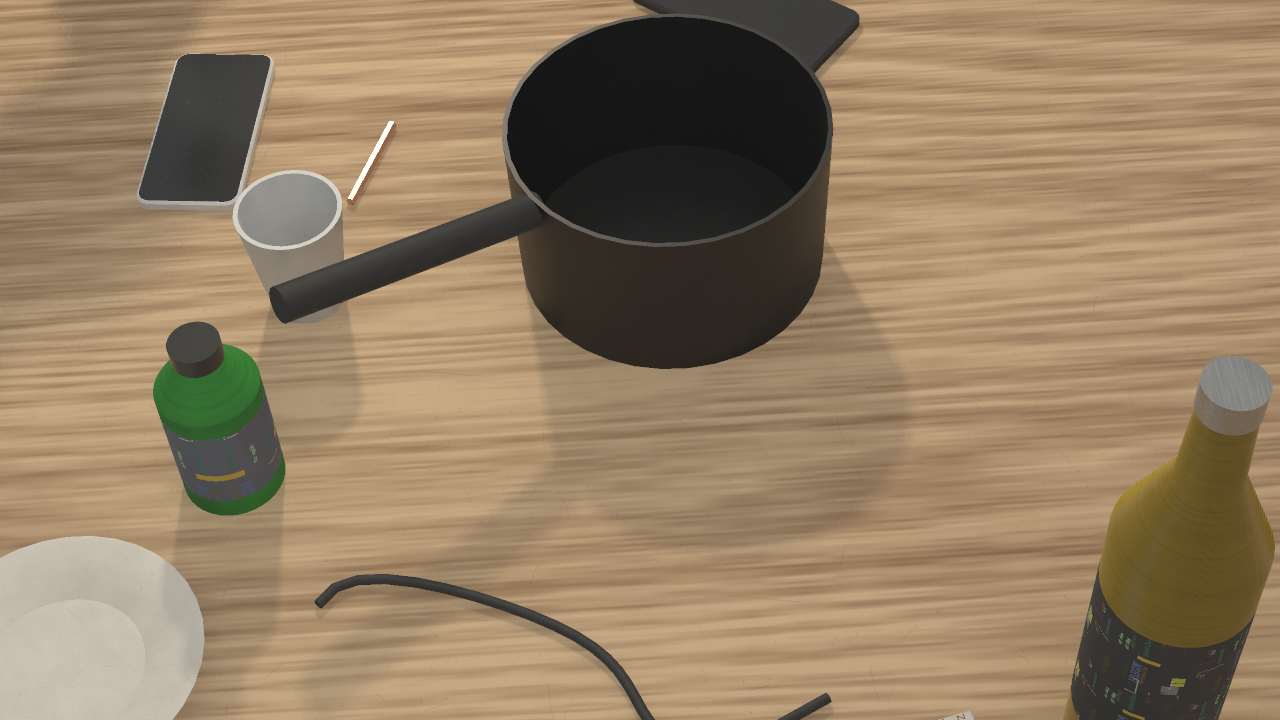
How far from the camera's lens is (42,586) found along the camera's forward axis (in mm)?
1198

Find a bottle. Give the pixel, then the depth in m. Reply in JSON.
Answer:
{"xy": [218, 422], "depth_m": 1.170}

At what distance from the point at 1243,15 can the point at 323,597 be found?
30.24 inches

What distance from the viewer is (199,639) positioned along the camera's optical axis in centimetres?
116.3

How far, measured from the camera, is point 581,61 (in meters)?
1.33

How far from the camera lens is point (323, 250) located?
127.6 cm

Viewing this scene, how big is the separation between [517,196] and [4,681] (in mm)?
399

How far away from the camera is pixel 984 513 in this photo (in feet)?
3.99

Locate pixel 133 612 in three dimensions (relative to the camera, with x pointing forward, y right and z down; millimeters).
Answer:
(1189, -287, 143)

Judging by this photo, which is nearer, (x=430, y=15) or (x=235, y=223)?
(x=235, y=223)

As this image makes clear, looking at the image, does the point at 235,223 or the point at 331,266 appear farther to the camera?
the point at 235,223

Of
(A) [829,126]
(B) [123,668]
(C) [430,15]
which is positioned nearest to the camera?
(B) [123,668]

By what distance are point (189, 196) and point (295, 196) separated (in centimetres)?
11.5

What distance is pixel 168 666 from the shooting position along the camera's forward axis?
1159 millimetres

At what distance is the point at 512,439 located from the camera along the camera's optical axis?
4.145ft

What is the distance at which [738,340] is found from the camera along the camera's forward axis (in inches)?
50.59

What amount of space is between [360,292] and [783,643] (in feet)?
1.01

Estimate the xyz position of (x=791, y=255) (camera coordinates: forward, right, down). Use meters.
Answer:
(1.258, 0.091, -0.063)
